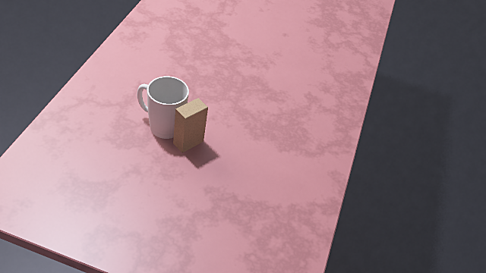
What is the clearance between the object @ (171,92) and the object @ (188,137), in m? 0.005 meters
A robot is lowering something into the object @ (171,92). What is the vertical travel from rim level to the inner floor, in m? 0.100 meters
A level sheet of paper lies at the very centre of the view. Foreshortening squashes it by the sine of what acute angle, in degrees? 47 deg
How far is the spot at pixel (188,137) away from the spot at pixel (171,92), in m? 0.103 meters
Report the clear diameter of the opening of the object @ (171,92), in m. 0.073 meters
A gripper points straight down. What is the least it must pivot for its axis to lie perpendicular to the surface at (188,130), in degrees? 90 deg
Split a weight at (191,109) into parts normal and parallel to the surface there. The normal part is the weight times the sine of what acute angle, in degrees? 89 deg
